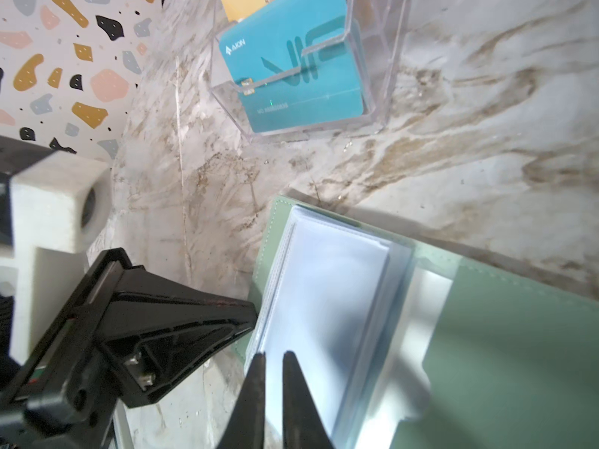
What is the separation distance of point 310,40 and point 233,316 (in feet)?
0.467

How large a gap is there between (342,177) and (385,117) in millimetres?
34

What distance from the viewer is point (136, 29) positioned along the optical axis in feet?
1.465

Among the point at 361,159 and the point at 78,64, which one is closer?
the point at 361,159

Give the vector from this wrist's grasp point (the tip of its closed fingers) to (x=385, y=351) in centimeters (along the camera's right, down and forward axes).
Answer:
(4.5, -0.1, 1.3)

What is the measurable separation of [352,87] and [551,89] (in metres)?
0.071

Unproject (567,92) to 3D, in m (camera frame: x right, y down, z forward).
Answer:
(0.092, -0.043, 0.097)

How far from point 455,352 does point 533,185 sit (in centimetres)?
6.1

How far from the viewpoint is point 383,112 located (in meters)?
0.131

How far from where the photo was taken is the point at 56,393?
0.296 feet

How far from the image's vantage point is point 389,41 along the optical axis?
130 mm

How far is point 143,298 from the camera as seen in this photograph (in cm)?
13.2

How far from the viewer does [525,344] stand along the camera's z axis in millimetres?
85

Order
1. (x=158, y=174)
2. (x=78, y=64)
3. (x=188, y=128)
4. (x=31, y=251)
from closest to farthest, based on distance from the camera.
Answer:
(x=31, y=251) → (x=188, y=128) → (x=158, y=174) → (x=78, y=64)

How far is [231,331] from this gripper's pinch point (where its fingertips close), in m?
0.063

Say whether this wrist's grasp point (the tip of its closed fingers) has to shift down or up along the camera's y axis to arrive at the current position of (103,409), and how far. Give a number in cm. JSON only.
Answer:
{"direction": "down", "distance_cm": 3.8}

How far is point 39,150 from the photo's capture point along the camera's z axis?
9.0cm

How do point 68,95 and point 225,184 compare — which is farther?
point 68,95

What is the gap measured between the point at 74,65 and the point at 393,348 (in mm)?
615

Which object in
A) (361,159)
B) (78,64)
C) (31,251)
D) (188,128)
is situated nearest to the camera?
(31,251)

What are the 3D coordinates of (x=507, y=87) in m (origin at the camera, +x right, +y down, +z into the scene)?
(0.080, -0.050, 0.107)

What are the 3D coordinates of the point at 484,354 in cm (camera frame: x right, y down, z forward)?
(6.0, 4.0, 9.0)

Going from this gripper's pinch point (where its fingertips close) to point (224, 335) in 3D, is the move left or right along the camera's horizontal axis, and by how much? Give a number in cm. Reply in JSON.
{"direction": "left", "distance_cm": 3.5}

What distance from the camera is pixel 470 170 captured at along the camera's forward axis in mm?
109

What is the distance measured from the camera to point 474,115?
112 millimetres

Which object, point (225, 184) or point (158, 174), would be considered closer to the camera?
point (225, 184)

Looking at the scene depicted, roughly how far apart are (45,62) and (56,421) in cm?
55.0
